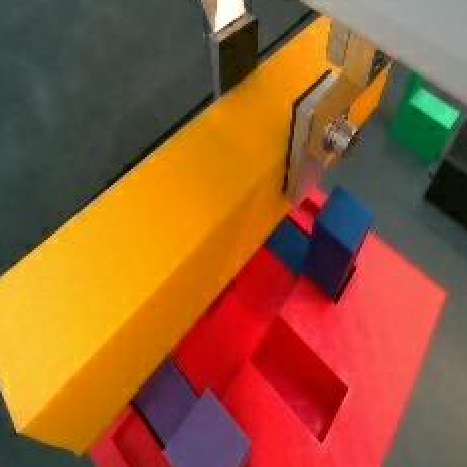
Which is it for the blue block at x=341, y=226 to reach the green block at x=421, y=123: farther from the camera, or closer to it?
farther
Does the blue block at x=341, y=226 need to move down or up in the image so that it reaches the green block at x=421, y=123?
up
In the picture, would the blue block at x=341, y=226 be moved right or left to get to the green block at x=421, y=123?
right
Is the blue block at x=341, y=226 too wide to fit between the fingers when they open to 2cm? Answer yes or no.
yes
